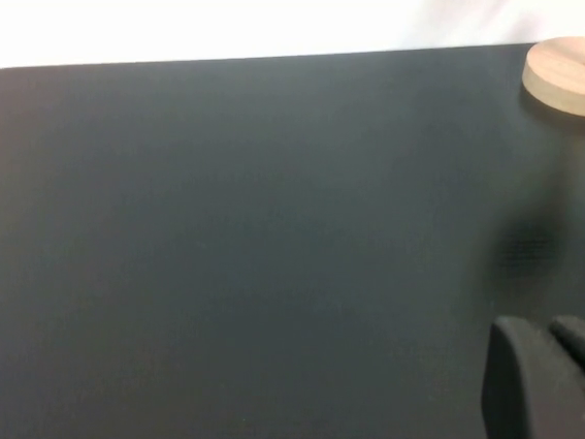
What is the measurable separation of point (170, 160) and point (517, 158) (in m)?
0.238

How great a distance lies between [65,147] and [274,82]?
0.597ft

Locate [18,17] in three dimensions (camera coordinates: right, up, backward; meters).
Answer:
(-0.253, 0.187, -0.586)

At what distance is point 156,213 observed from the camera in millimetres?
393

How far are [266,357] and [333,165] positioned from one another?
0.173m

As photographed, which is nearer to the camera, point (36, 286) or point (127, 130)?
point (36, 286)

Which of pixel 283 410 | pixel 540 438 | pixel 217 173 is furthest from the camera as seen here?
pixel 217 173

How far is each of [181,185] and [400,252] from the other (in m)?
0.156

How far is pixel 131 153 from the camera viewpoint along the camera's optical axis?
17.85 inches

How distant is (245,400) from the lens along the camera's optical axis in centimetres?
27.7

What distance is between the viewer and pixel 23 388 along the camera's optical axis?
0.288m

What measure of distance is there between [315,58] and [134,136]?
20.0cm

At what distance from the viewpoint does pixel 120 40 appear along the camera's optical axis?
60.0cm

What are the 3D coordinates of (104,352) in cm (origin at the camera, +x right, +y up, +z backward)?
(-9.1, -6.4, -30.3)

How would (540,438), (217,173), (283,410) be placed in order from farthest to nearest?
(217,173), (283,410), (540,438)

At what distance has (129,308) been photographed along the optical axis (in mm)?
327

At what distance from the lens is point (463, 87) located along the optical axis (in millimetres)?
517

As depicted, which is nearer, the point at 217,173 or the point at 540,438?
the point at 540,438

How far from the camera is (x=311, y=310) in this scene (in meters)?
0.318

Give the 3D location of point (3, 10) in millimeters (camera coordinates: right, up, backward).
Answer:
(-265, 191, -582)

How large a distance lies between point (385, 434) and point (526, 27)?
48.0 cm

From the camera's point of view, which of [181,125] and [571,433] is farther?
[181,125]

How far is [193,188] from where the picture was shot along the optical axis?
414mm
